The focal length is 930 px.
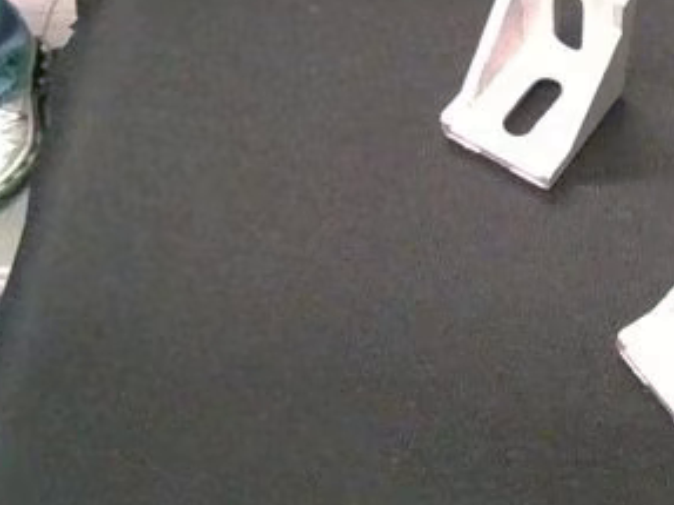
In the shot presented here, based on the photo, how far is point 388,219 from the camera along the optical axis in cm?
24.6

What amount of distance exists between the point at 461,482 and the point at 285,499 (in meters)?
0.04

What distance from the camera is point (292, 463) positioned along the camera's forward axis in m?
0.22

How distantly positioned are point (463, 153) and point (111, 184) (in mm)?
98

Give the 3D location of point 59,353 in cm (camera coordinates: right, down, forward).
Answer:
(-6.8, 2.6, 24.6)

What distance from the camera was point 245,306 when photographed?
242 mm

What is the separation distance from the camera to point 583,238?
232 mm

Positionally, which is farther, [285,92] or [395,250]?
[285,92]

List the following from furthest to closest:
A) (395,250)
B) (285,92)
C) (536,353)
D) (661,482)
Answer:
(285,92), (395,250), (536,353), (661,482)

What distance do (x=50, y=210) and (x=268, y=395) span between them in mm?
86

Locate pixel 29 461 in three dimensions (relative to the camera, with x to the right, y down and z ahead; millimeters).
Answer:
(-72, 50, 233)

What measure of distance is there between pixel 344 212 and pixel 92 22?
0.365ft

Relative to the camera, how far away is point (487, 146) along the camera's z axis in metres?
0.24

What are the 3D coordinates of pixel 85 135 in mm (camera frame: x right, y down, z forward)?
(-70, -33, 280)

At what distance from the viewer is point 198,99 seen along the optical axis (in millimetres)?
278

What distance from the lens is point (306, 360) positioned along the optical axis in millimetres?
231

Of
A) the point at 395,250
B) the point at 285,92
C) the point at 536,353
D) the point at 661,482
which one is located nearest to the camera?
the point at 661,482

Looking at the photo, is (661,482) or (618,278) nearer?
(661,482)

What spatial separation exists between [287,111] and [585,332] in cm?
10.7

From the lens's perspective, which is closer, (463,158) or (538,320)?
(538,320)

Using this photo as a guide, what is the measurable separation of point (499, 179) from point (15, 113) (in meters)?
1.01

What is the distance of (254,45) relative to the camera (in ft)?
0.93

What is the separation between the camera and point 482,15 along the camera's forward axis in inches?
10.79
